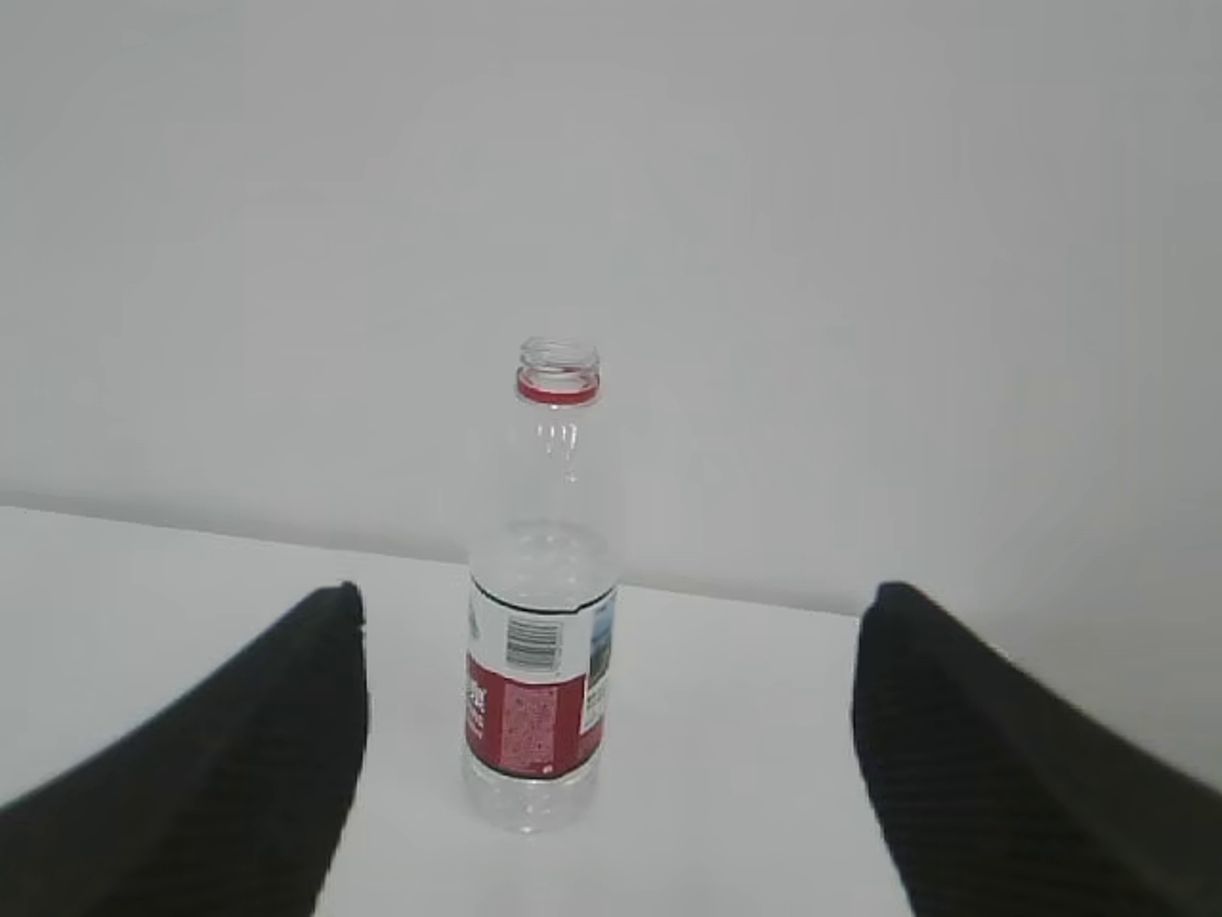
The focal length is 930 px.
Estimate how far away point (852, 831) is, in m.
0.432
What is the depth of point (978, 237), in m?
0.494
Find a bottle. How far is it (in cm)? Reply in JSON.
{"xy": [545, 545], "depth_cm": 36.5}
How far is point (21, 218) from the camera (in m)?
0.555
